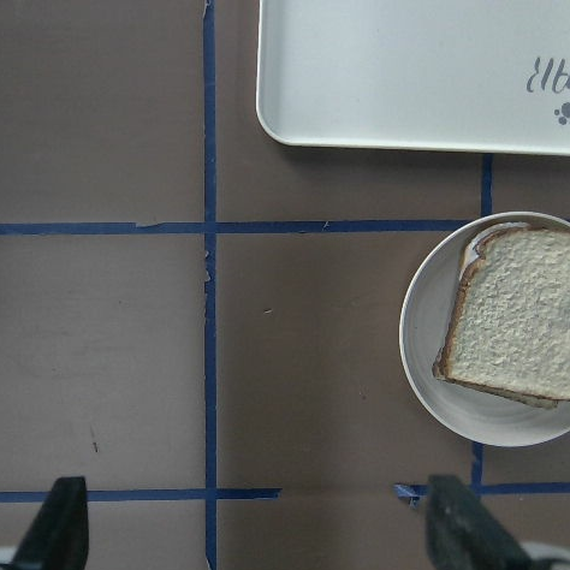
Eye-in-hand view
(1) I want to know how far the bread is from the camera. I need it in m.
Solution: 0.452
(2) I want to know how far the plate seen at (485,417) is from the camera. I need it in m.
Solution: 0.487
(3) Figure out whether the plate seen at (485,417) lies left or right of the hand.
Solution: right
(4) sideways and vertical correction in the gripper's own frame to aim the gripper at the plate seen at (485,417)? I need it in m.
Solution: 0.226 to the right, 0.090 down
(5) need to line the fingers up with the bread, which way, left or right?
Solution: right
